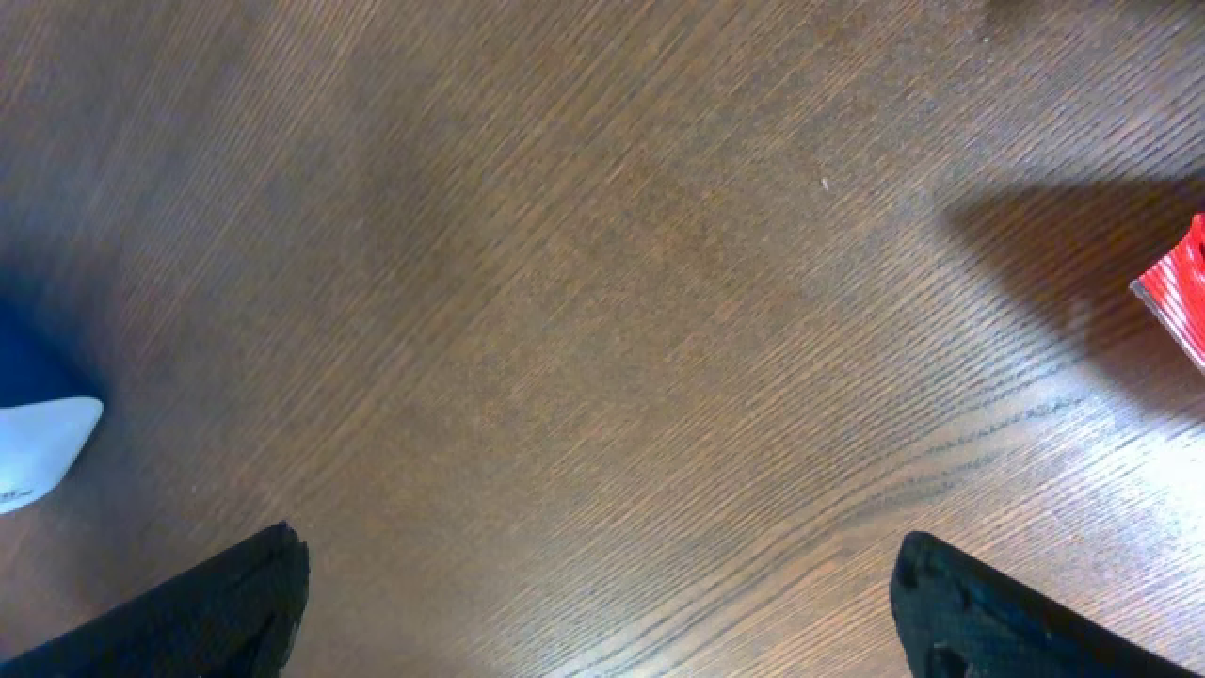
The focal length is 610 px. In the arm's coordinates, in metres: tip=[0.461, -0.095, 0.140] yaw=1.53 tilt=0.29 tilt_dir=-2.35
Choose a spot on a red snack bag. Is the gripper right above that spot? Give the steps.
Red snack bag: at (1170, 285)
Spot straight below the gripper: (680, 342)
Error right in the picture ≈ 0.127 m
Error up in the picture ≈ 0.034 m
Picture right, in the arm's axes = (cos(yaw), sin(yaw)) = (cos(1.53), sin(1.53)) = (0.041, 0.999)
Picture up, in the arm's axes = (-sin(yaw), cos(yaw)) = (-0.999, 0.041)
Move = error right * picture right + error up * picture up = 0.127 * (0.041, 0.999) + 0.034 * (-0.999, 0.041) = (-0.029, 0.128) m
New position = tip + move = (0.461, -0.095) + (-0.029, 0.128) = (0.432, 0.033) m
Length of the move = sqrt((-0.029)^2 + 0.128^2) = 0.131 m
Lined up (within 0.02 m)? 0.131 >= 0.02, so no
